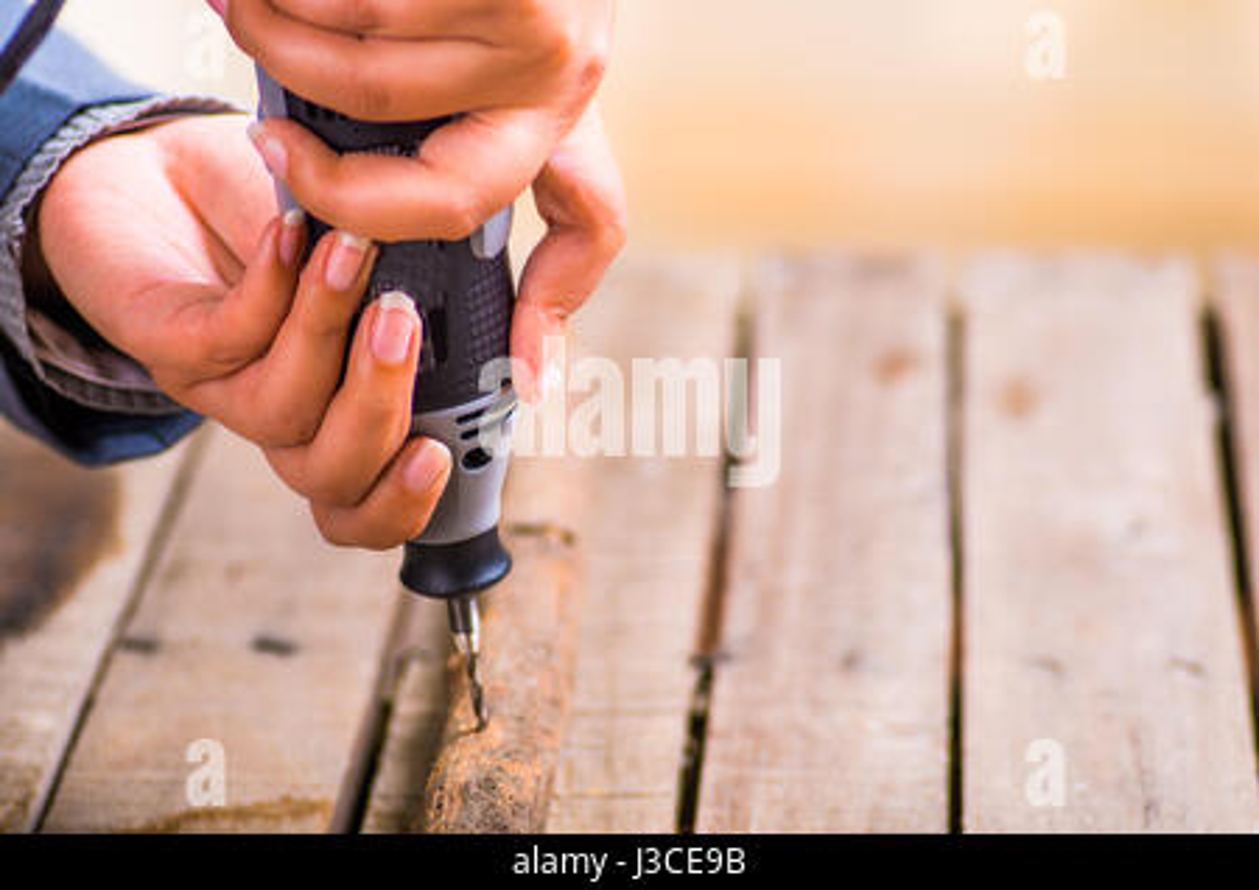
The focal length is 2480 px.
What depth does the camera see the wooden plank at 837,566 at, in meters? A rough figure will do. Around 0.76m
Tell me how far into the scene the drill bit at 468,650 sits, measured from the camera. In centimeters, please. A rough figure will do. Around 65cm
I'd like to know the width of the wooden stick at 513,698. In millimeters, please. Around 32mm
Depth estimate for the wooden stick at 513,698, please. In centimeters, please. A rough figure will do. Around 68cm
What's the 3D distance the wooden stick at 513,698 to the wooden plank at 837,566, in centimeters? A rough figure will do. Around 13cm
